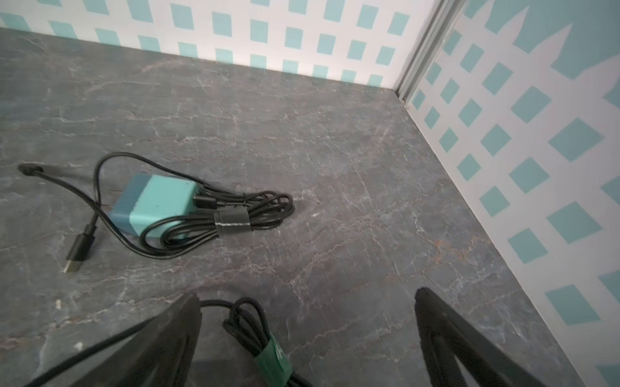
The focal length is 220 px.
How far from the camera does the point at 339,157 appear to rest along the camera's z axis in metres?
0.274

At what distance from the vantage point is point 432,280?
19.6 centimetres

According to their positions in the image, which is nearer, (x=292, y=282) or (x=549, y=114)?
(x=292, y=282)

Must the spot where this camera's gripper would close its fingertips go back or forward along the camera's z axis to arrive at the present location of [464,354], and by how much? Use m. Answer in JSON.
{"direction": "back", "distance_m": 0.028}

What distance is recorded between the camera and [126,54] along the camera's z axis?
0.321 meters

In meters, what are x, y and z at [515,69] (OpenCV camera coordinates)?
(0.255, -0.132, 0.261)

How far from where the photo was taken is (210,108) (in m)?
0.284

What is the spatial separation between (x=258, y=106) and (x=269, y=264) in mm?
215

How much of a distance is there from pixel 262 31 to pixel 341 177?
300mm

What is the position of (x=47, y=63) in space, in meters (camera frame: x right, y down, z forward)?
(-0.326, -0.147, 0.274)

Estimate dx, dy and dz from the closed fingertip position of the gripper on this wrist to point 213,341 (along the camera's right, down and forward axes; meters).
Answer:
(-0.059, 0.042, 0.044)

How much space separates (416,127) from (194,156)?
0.340 meters

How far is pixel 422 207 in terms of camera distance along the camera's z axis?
0.251m

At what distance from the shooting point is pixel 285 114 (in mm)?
309

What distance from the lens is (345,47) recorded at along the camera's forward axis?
16.36 inches

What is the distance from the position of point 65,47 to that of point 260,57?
0.910ft

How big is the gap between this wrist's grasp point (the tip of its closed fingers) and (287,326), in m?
0.071

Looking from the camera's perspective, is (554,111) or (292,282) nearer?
(292,282)

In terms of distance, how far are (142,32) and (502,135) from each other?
55.5 centimetres

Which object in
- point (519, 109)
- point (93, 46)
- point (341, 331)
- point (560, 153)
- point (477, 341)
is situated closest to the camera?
point (477, 341)

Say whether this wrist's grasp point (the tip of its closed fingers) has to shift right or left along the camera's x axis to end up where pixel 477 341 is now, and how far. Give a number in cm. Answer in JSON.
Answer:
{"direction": "right", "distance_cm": 5.2}

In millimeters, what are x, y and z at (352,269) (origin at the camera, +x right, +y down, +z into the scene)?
(42, 66, 187)

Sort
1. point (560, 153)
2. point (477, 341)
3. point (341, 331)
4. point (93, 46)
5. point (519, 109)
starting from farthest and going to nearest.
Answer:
1. point (93, 46)
2. point (519, 109)
3. point (560, 153)
4. point (341, 331)
5. point (477, 341)

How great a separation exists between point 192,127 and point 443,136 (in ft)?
1.211

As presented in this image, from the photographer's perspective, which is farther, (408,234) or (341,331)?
(408,234)

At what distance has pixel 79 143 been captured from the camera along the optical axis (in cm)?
21.0

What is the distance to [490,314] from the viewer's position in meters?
0.188
